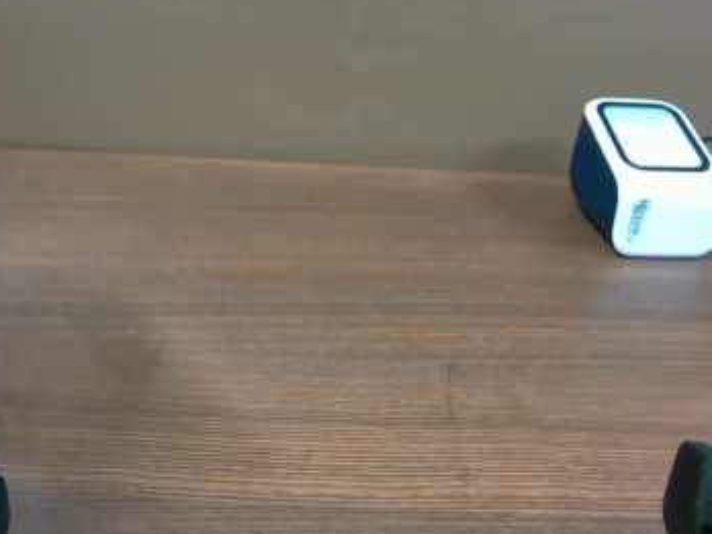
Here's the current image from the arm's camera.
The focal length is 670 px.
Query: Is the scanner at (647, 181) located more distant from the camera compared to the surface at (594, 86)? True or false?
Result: false
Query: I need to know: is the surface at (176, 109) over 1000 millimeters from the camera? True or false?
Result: false
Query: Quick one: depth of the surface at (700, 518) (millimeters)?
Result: 89 millimeters
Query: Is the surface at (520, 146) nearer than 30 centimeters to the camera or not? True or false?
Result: false
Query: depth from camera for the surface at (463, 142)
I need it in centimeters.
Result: 62.5 centimeters
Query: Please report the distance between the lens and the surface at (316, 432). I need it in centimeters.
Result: 33.2 centimeters
